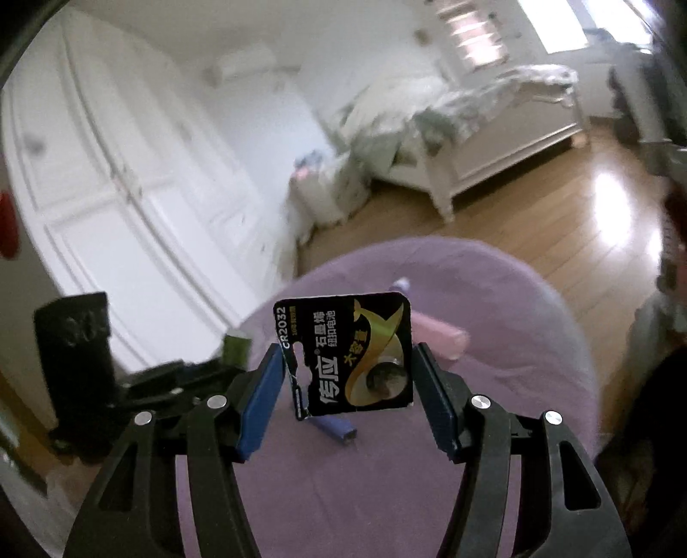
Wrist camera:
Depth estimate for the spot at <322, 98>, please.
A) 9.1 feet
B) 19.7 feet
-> A
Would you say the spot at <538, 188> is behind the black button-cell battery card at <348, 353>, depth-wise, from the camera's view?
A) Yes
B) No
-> A
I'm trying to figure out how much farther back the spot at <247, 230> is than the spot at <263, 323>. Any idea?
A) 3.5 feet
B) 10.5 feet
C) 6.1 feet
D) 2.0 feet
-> A
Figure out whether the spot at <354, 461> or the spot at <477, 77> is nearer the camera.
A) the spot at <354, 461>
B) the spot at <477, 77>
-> A
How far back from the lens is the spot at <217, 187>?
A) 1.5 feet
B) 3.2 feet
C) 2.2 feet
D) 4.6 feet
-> D
